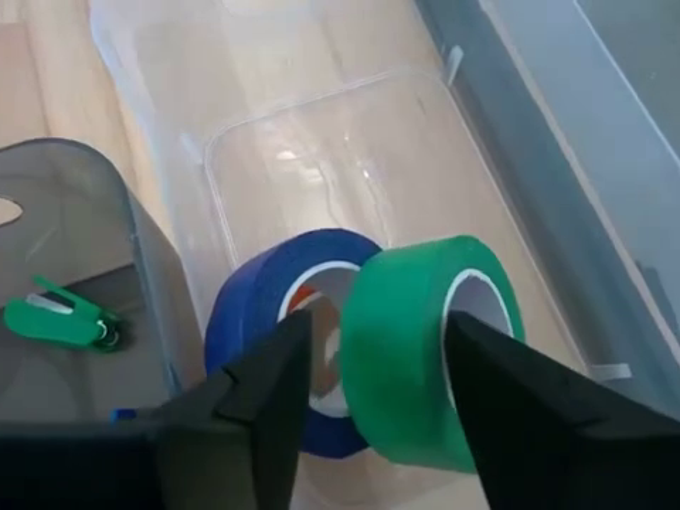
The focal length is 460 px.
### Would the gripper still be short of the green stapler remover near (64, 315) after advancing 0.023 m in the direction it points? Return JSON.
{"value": true}

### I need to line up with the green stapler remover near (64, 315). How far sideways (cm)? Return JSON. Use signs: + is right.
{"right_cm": -11}

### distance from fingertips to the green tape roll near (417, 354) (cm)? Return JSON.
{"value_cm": 1}

